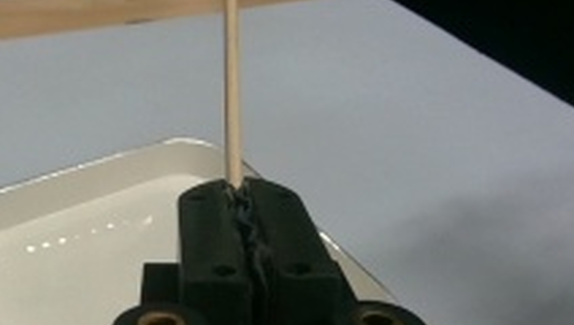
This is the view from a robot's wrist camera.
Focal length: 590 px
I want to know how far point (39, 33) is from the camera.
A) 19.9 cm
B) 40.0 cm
B
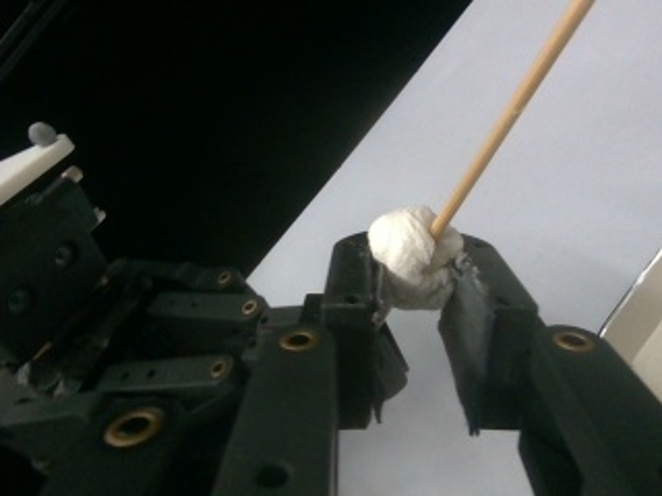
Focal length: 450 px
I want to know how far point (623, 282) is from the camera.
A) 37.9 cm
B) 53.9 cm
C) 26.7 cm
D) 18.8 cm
D
